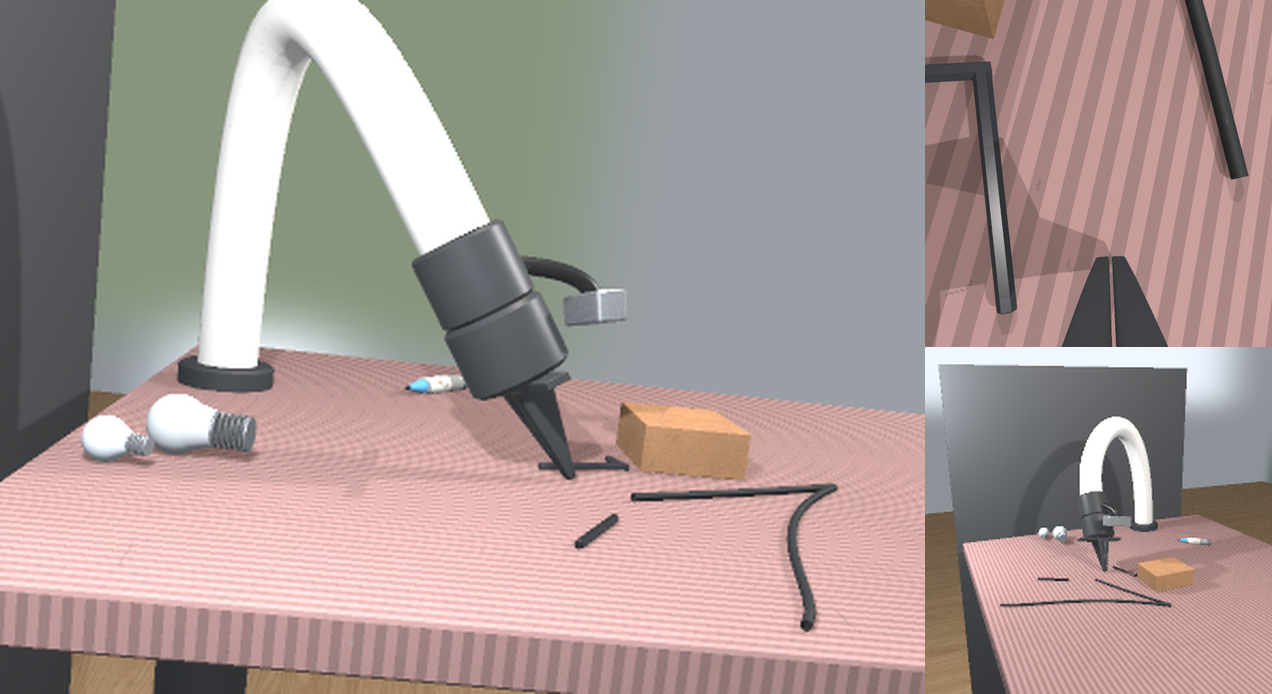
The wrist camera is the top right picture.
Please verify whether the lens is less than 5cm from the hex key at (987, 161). No
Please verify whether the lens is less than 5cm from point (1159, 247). No
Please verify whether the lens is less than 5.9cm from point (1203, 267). No
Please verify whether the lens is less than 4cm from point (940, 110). No
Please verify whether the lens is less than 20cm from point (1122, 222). Yes
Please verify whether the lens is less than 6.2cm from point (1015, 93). No
